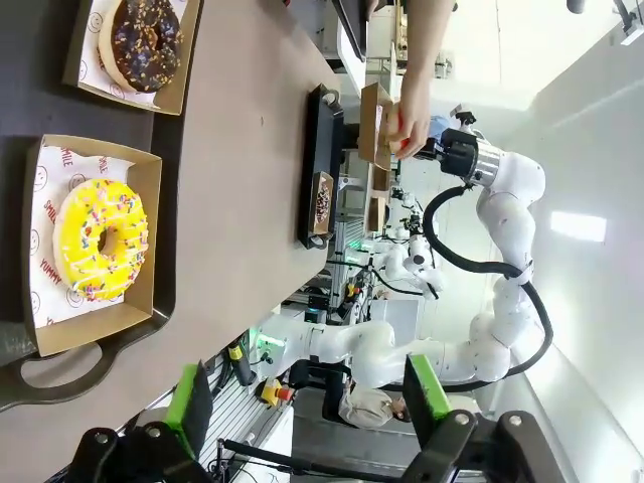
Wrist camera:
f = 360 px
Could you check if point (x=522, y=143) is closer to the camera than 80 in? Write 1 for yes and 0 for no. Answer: 0
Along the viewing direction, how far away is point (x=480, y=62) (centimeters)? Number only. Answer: 361.8
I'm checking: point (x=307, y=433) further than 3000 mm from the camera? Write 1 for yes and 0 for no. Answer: 1
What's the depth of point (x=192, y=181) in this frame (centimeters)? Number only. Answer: 42.1
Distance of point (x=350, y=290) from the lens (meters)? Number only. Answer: 2.976
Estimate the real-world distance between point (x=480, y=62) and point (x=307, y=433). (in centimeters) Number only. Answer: 494.0
